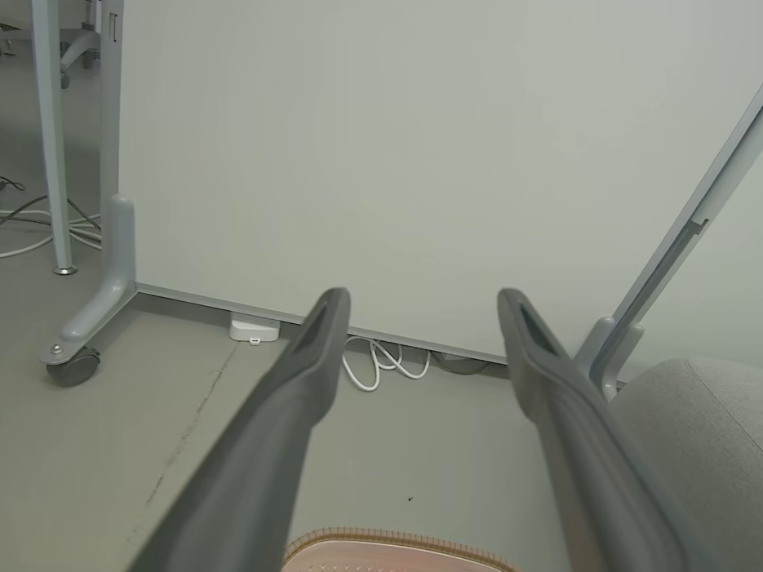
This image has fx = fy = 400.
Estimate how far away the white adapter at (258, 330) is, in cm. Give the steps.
Physical size ≈ 9.1 cm
Edges: (230, 325), (278, 335)
Size in pixels = √((278 - 230)² + (335 - 325)²) = 49 px
Distance = focal length × physical size / size in pixels = 400 × 9.1 / 49 = 74.3 cm
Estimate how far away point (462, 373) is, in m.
0.91
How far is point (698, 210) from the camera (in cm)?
75.7
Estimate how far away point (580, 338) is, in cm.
88.3
